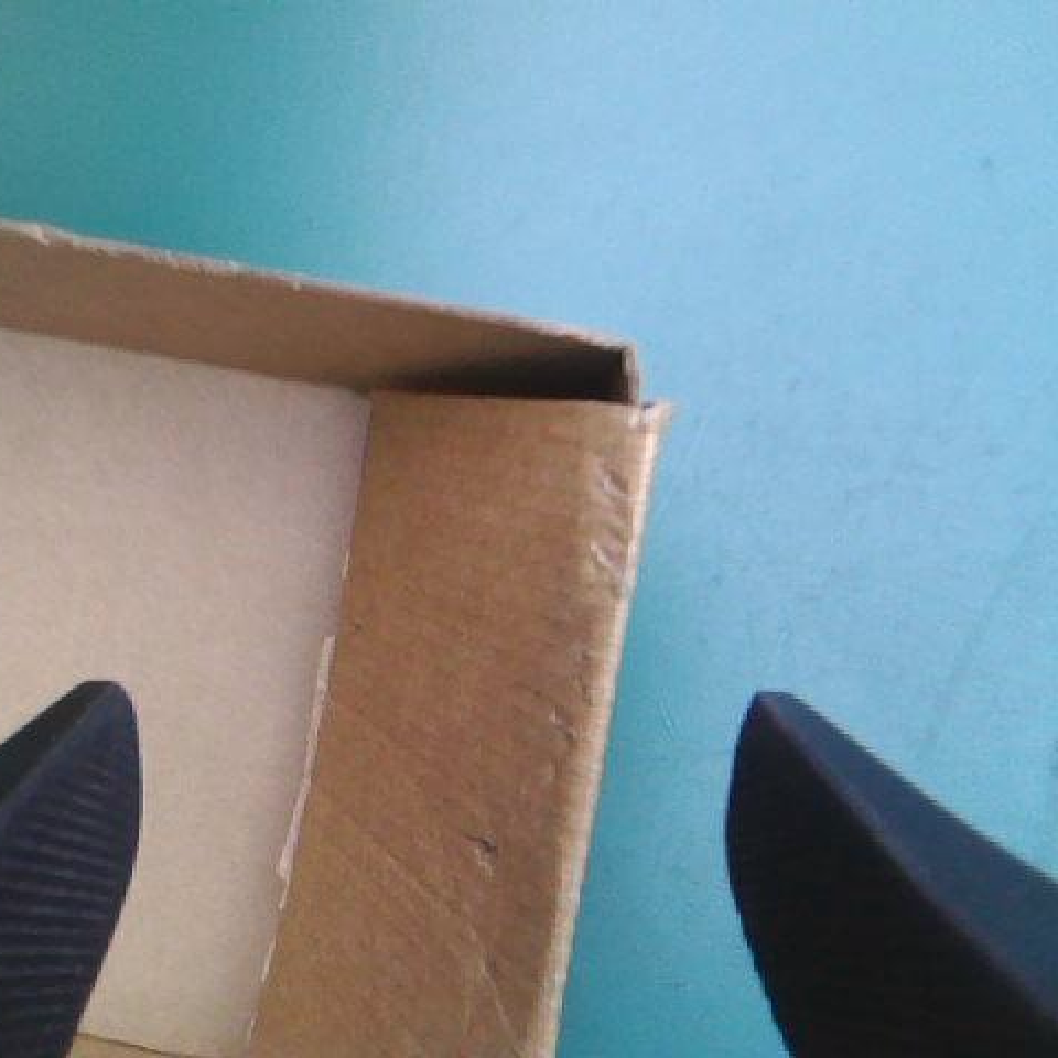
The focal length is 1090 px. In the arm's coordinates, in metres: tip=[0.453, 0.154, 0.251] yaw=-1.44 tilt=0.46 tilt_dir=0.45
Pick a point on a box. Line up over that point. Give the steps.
Box: pixel (497, 457)
Going straight down, the gripper lands at: (491, 687)
Offset right in the image ≈ -0.001 m
Offset up in the image ≈ 0.044 m
Image right, in the arm's axes = (cos(yaw), sin(yaw)) = (cos(-1.44), sin(-1.44)) = (0.130, -0.991)
Image up, in the arm's axes = (-sin(yaw), cos(yaw)) = (0.991, 0.130)
Move = offset right × image right + offset up × image up = -0.001 × (0.130, -0.991) + 0.044 × (0.991, 0.130) = (0.043, 0.007) m
New position = tip + move = (0.453, 0.154) + (0.043, 0.007) = (0.496, 0.161) m
Distance to move = √(0.043² + 0.007²) = 0.044 m
Lined up already (within 0.02 m)? 0.044 ≥ 0.02, so no
